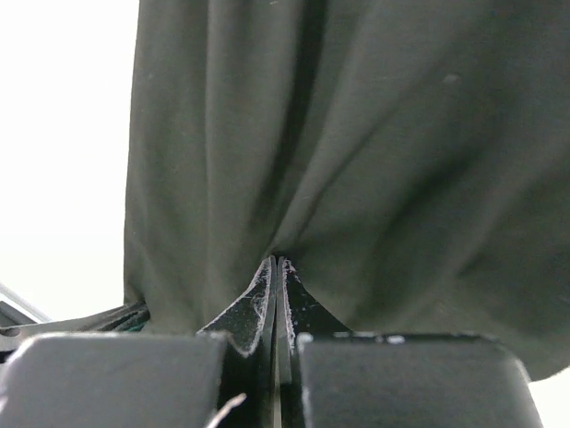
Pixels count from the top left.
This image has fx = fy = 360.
Q1. If I drew a straight line from the point at (556, 421) to the point at (229, 34), how long would it be?
A) 410 mm B) 189 mm C) 278 mm D) 128 mm
A1. B

Q2. In this picture, how far from the camera is the point at (38, 39)?
A) 774 mm B) 364 mm C) 171 mm D) 1649 mm
A2. C

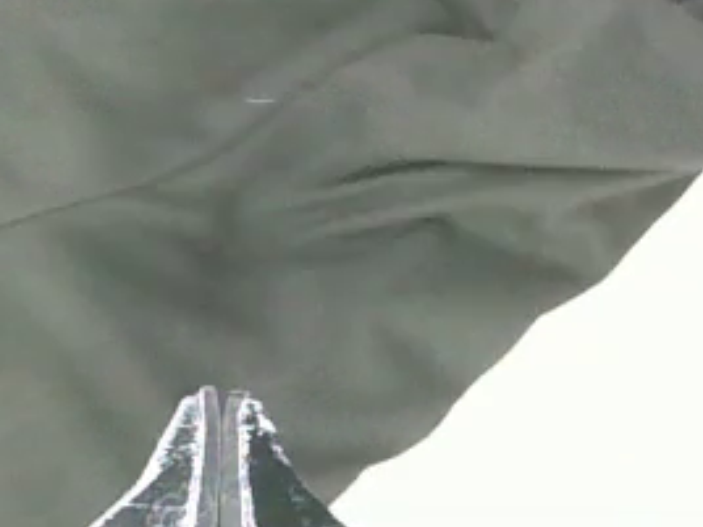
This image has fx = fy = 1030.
Q3. If I drew a straight line from the point at (688, 124) to the point at (699, 66), how long would it be?
A) 14 mm B) 26 mm
A3. A

Q4. In this picture, how far from the camera is the point at (195, 24)?
A) 133 mm B) 262 mm
A4. B

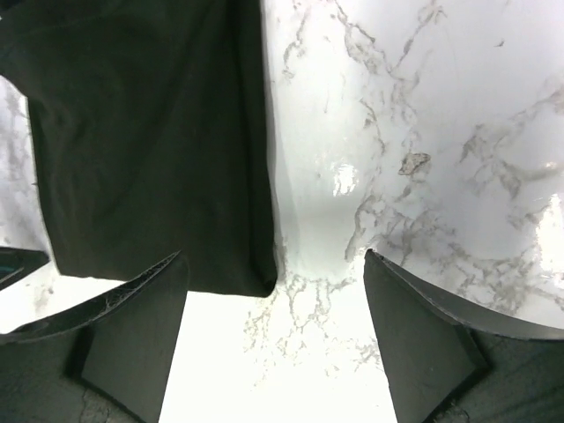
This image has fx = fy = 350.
Q5. If I drew a straight line from the point at (470, 347) to the point at (345, 44), how long would it be?
A) 1153 mm B) 124 mm C) 549 mm D) 261 mm
A5. B

Q6. In this picture, how far from the camera is the point at (473, 359)?
A) 65 mm B) 44 mm C) 95 mm
A6. A

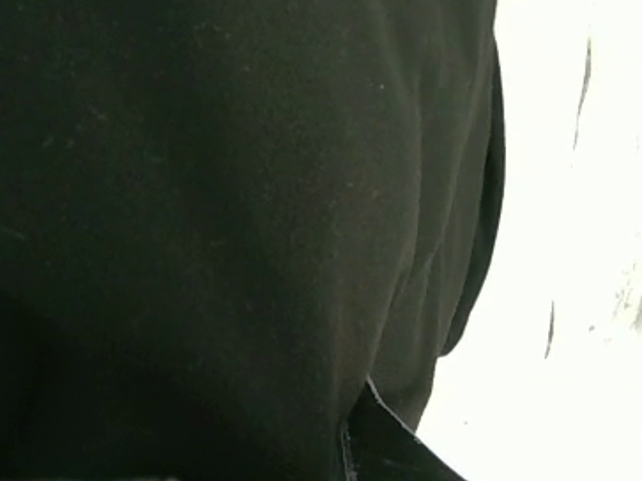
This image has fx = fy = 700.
Q7. If I drew a straight line from the point at (520, 144) to the point at (579, 50), how long would it be?
A) 71 mm B) 16 mm C) 33 mm
A7. A

Q8. In this picture, how far from the camera is the point at (398, 444)?
A) 152 mm B) 261 mm C) 89 mm
A8. C

